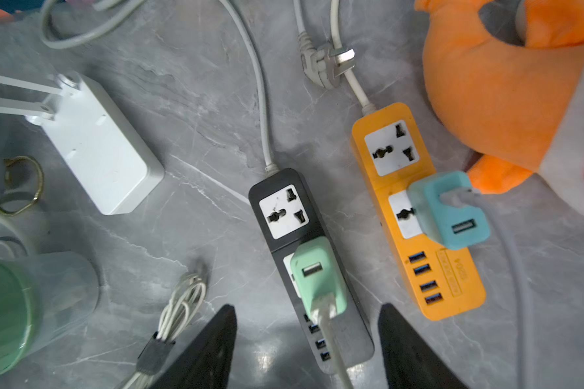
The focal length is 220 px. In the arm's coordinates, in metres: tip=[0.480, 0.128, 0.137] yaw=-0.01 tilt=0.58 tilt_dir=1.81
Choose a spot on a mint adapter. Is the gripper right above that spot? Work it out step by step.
Mint adapter: pixel (318, 275)
Spot straight below the gripper: (312, 285)
Gap right in the picture ~ 0.004 m
Gap up in the picture ~ 0.006 m
Picture right, in the arm's axes = (cos(yaw), sin(yaw)) = (cos(-0.01), sin(-0.01)) = (1.000, -0.010)
Picture up, in the arm's axes = (-sin(yaw), cos(yaw)) = (0.010, 1.000)
Move = gap right * picture right + gap up * picture up = 0.004 * (1.000, -0.010) + 0.006 * (0.010, 1.000) = (0.004, 0.006) m
Goal = tip + move = (0.480, 0.128) + (0.004, 0.006) = (0.484, 0.134) m
Length of the move = sqrt(0.004**2 + 0.006**2) = 0.007 m
Lined up (within 0.02 m)? 0.007 < 0.02, so yes
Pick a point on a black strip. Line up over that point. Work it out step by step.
Black strip: pixel (276, 177)
Spot straight below the gripper: (312, 285)
Gap right in the picture ~ -0.037 m
Gap up in the picture ~ 0.071 m
Picture right, in the arm's axes = (cos(yaw), sin(yaw)) = (cos(-0.01), sin(-0.01)) = (1.000, -0.010)
Picture up, in the arm's axes = (-sin(yaw), cos(yaw)) = (0.010, 1.000)
Move = gap right * picture right + gap up * picture up = -0.037 * (1.000, -0.010) + 0.071 * (0.010, 1.000) = (-0.036, 0.071) m
Goal = tip + move = (0.480, 0.128) + (-0.036, 0.071) = (0.444, 0.199) m
Length of the move = sqrt((-0.036)**2 + 0.071**2) = 0.080 m
Lined up before moving (within 0.02 m)? 0.080 >= 0.02, so no
